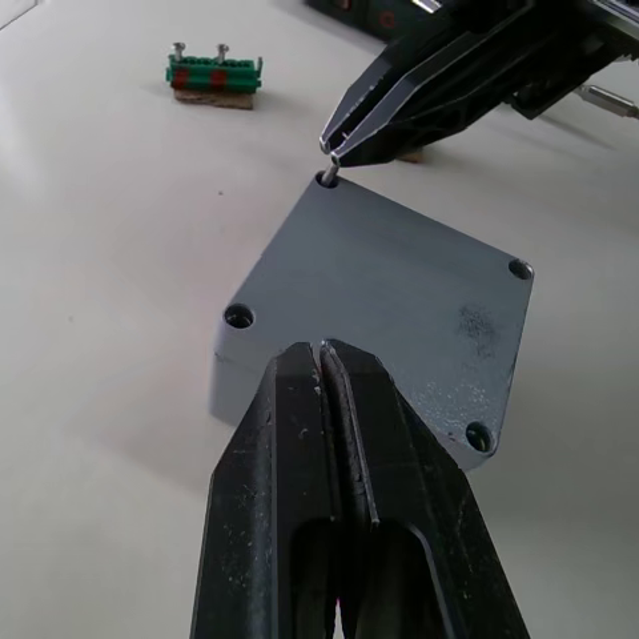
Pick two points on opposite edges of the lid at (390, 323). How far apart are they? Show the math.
Real span ≈ 8.2 cm
Edges: (238, 291), (516, 350)
Span in the image = sqrt((516 - 238)^2 + (350 - 291)^2) = 284 px
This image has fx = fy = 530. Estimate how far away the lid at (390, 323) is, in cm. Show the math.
Depth = focal length * real span / span in the image = 530 * 8.2 / 284 = 15.3 cm
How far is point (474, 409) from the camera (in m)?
0.135
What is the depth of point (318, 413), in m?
0.069
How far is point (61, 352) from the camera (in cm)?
18.9
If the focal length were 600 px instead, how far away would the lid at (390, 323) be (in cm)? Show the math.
Depth = focal length * real span / span in the image = 600 * 8.2 / 284 = 17.3 cm
